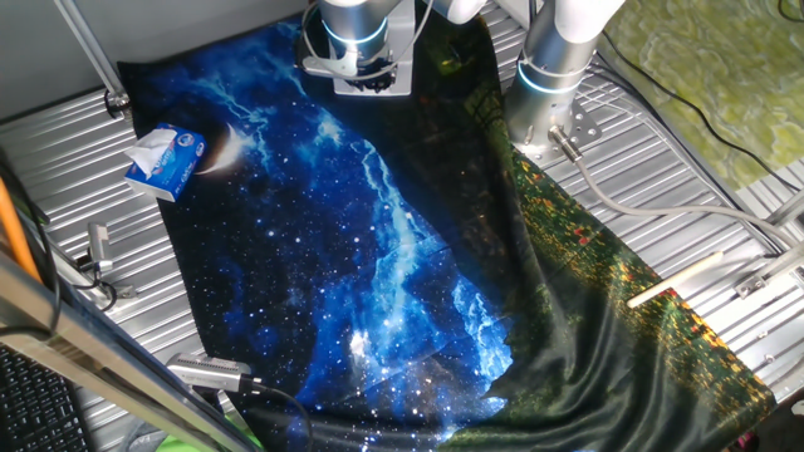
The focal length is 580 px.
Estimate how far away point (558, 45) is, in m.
0.982
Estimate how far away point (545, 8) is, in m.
0.960
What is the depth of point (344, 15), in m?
0.797
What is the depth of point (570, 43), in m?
0.972
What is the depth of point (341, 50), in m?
0.928
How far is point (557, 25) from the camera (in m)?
0.948
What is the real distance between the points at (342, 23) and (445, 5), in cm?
14.7
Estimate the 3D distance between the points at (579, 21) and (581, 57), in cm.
9.2
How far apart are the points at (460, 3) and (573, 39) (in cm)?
26.3
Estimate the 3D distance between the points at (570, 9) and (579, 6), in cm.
1.3
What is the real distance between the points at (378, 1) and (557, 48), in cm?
35.1
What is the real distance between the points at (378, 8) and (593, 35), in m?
0.384
